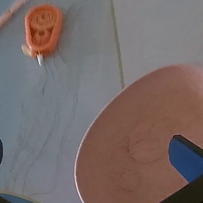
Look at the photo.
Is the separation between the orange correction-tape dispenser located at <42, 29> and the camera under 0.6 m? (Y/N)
Y
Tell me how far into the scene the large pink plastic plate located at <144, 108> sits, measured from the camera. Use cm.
26.8 cm
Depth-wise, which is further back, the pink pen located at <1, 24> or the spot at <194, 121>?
the pink pen located at <1, 24>
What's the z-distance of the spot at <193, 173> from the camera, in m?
0.112 m
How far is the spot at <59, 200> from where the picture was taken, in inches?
9.5 in
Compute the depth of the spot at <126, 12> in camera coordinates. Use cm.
35.6 cm
